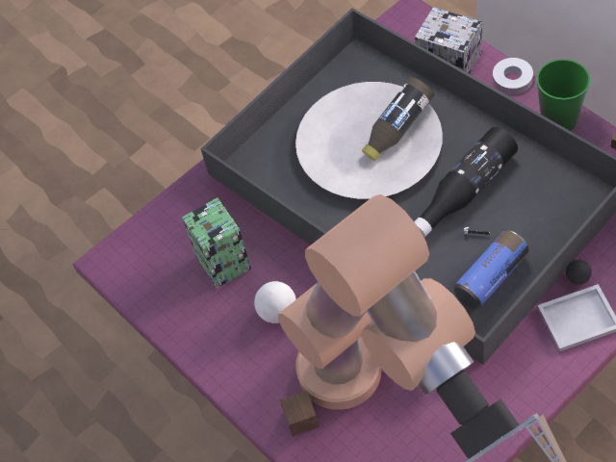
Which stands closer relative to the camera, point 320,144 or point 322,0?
point 320,144

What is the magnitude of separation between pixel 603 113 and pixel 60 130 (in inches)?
59.73

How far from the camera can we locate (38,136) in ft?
10.614

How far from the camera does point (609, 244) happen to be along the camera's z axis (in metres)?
1.922

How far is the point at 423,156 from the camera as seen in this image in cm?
203.9

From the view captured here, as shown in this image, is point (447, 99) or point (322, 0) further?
point (322, 0)

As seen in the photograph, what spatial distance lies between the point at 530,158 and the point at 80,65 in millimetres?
1713

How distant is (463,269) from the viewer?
1.925 metres

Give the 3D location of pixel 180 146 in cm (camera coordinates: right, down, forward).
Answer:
(-33.9, -22.4, 315.9)

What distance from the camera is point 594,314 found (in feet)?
6.082

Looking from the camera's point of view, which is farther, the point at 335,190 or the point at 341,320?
the point at 335,190

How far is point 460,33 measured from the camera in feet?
6.866

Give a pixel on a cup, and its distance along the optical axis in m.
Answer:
(562, 85), 2.042 m

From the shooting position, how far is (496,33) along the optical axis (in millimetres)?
2528

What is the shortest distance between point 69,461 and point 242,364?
980mm

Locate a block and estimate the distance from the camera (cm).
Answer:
(299, 413), 177.4 cm

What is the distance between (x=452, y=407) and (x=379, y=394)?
338mm

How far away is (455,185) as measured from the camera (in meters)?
1.944

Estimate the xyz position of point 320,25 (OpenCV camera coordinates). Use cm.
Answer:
(3.4, -57.7, 333.9)
